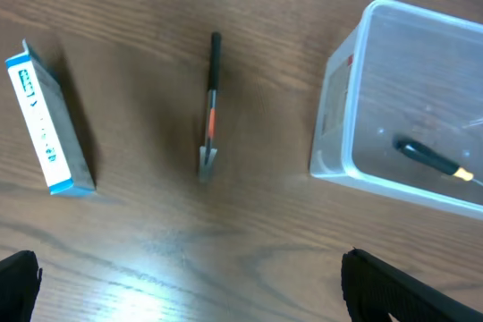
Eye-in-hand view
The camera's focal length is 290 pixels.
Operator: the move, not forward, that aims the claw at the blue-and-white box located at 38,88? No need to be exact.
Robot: 15 centimetres left, 2 centimetres up
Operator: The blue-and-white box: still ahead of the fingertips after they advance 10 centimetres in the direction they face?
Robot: yes
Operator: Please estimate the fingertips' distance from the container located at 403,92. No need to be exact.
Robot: 41 centimetres
